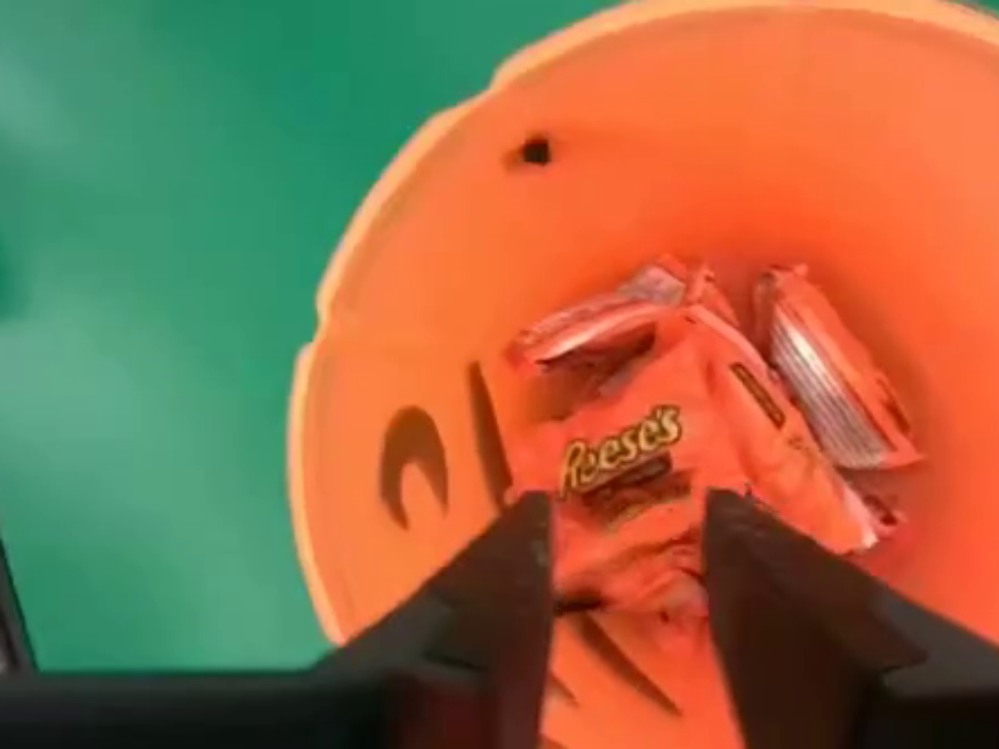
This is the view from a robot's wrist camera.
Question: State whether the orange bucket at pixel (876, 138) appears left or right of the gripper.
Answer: right

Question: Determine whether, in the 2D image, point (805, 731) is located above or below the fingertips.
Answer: below

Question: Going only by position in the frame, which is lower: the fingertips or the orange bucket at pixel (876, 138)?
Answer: the fingertips

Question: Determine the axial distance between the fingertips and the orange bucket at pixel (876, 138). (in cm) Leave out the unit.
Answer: 7.4

